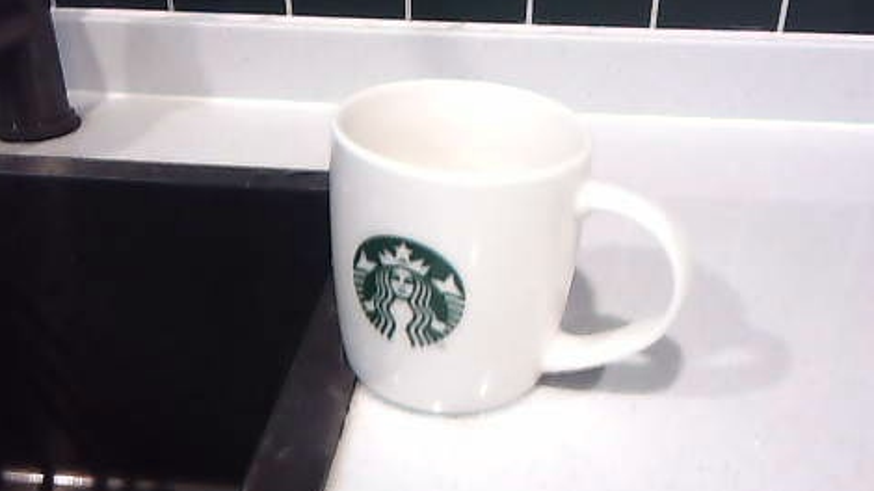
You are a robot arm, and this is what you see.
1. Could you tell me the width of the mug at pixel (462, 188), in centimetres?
11.1
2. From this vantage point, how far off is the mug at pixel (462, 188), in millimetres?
246
